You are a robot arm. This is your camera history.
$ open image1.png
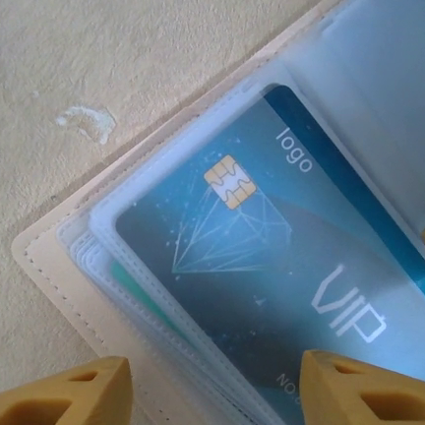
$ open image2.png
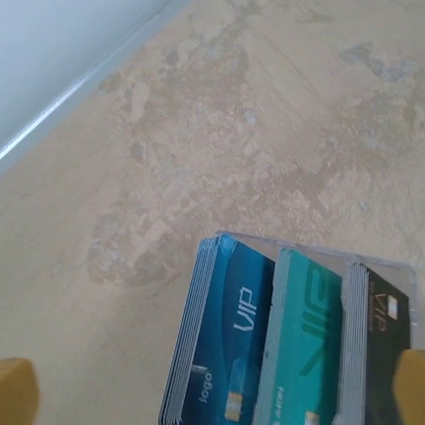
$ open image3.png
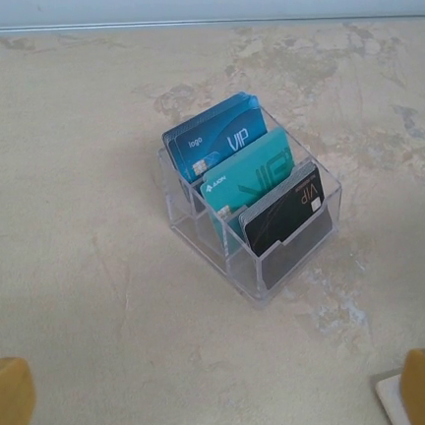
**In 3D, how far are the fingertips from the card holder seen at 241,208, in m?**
0.173 m

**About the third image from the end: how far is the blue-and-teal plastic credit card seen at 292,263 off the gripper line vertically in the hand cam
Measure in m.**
Up by 0.021 m

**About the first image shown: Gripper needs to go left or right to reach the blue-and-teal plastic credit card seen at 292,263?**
Right

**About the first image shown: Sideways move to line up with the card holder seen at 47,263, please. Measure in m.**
Left by 0.044 m

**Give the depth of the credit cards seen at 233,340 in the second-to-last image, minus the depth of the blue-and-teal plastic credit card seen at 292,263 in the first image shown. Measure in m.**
0.077 m

